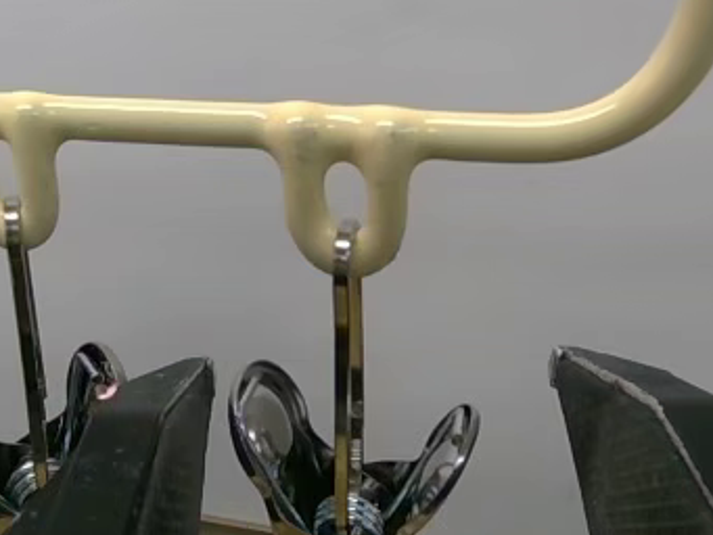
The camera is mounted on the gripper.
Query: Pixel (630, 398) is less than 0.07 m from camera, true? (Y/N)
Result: N
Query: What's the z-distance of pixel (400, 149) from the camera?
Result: 0.125 m
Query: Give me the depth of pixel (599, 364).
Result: 0.099 m
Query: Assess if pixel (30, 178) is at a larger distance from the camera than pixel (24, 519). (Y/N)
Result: Y
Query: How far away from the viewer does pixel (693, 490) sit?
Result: 0.071 m
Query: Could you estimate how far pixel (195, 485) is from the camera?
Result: 0.089 m
